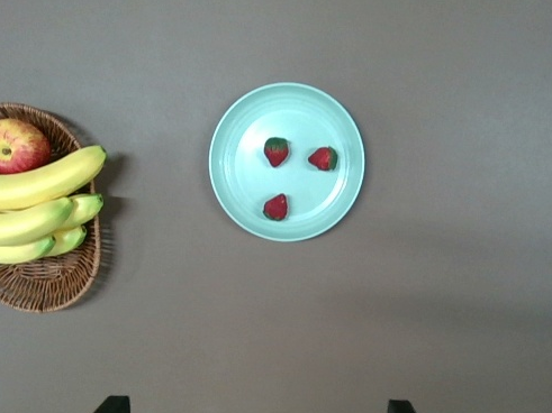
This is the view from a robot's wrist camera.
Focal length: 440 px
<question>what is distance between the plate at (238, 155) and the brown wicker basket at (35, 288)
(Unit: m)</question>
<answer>0.349</answer>
